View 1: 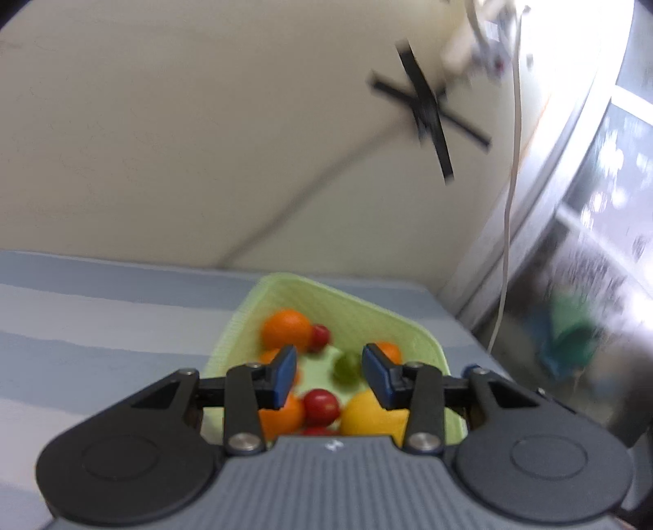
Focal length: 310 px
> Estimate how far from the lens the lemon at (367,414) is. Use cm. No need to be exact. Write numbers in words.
Eighteen centimetres
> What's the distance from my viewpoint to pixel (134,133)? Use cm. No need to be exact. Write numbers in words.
Twenty-one centimetres
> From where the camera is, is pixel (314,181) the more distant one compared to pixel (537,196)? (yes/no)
No
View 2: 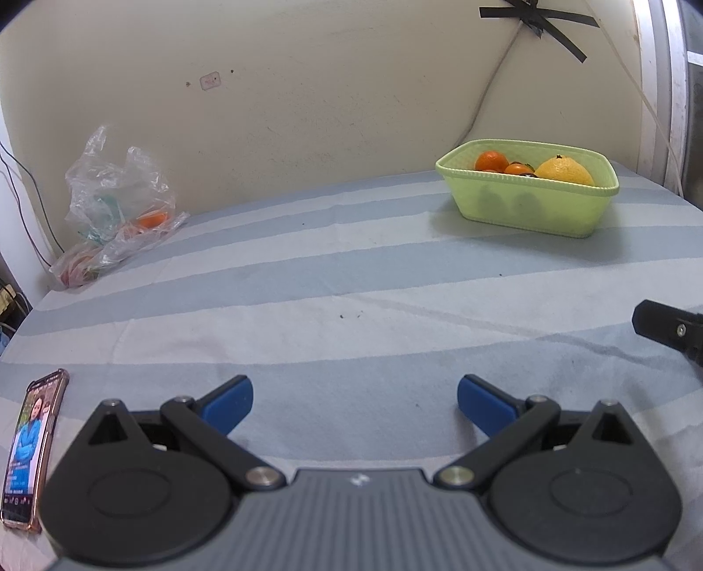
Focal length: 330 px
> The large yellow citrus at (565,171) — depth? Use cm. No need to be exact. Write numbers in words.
Twenty-three centimetres
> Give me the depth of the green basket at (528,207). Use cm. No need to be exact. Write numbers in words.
Twenty-four centimetres
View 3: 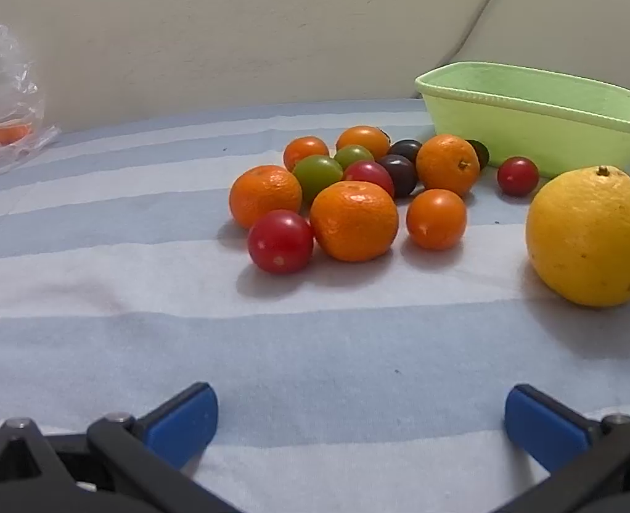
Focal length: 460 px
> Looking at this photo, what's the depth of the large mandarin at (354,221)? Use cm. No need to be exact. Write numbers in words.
Twenty centimetres
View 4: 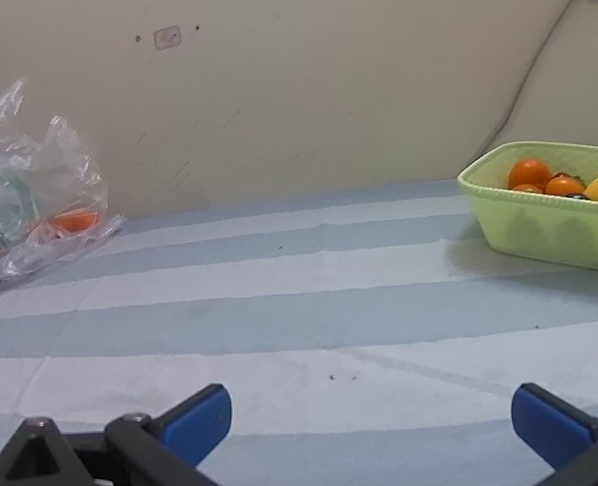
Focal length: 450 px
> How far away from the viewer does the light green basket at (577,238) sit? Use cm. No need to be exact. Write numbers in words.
Twenty-five centimetres
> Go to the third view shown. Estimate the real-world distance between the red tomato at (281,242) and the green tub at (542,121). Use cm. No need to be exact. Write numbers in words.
Eighteen centimetres
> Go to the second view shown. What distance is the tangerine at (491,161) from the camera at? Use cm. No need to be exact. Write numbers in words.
Thirty-three centimetres
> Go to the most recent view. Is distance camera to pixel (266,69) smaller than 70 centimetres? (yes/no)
Yes
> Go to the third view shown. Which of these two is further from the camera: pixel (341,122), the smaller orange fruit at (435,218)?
Pixel (341,122)
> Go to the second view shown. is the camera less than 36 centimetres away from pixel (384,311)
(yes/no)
Yes
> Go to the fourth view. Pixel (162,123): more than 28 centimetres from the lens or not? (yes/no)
Yes
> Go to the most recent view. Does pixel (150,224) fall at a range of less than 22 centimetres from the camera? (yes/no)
No
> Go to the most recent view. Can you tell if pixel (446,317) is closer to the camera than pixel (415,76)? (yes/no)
Yes
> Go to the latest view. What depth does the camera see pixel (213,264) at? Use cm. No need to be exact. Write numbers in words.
Thirty-eight centimetres
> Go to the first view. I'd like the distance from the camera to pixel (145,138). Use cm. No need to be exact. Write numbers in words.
Twenty-two centimetres
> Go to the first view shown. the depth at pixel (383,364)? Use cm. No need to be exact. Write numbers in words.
Twelve centimetres
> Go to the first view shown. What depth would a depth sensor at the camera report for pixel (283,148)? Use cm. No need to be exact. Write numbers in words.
Twenty-eight centimetres
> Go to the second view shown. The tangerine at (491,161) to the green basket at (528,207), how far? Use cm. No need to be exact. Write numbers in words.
Twelve centimetres
